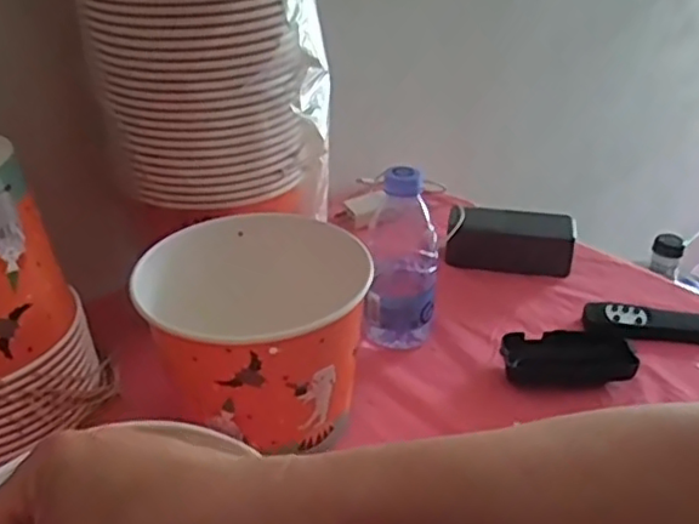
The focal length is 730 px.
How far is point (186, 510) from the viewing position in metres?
0.270

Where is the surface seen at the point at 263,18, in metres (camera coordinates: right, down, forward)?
(-0.062, -0.178, 0.535)

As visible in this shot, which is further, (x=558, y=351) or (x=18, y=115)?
(x=18, y=115)

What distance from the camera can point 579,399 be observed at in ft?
1.907

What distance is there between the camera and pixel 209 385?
1.563ft

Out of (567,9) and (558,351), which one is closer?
(558,351)

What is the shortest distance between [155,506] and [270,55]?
363mm

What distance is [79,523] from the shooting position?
277 millimetres

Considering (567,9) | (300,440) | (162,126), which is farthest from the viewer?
(567,9)

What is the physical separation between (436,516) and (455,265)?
49.7 centimetres

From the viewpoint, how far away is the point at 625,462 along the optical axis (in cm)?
28.8

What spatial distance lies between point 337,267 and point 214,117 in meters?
0.150

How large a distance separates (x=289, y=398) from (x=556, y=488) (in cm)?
24.0

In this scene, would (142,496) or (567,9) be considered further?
(567,9)

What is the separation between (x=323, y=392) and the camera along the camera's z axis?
19.82 inches

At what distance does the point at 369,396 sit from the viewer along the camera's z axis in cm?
58.9

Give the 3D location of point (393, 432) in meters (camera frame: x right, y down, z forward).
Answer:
(0.035, 0.132, 0.563)

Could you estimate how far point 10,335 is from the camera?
50.1cm

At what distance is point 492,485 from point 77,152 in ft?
2.115

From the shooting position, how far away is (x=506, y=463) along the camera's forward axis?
286 mm

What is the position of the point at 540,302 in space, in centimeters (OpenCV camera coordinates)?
(18.5, 3.9, 69.4)

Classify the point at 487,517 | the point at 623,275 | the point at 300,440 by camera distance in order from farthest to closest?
the point at 623,275 > the point at 300,440 > the point at 487,517

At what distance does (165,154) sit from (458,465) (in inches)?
15.03
